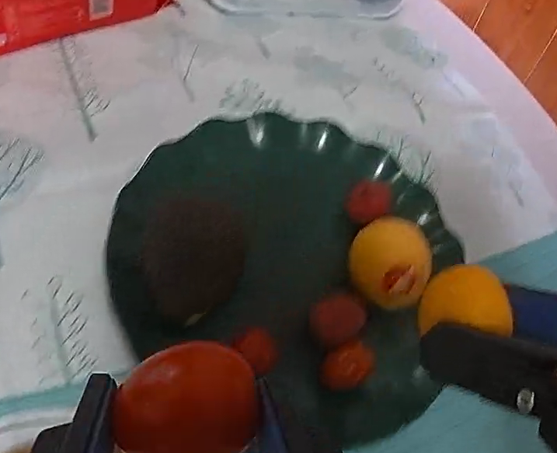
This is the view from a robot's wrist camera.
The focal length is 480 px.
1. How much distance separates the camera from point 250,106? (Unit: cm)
Depth: 40.0 centimetres.
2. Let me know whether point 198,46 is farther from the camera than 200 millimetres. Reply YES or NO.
YES
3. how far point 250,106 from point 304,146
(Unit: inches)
Looks like 2.8 inches.
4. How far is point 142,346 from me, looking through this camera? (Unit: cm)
24.4 centimetres or so.
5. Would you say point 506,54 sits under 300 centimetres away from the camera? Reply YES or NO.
YES
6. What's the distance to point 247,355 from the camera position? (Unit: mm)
253 millimetres from the camera.
